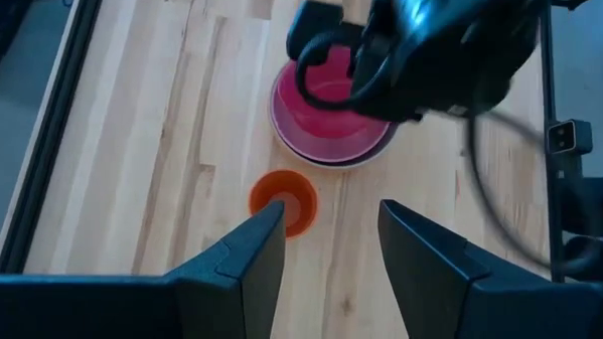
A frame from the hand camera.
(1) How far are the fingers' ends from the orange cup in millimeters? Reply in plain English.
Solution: The distance separating the orange cup from the fingertips is 291 millimeters.
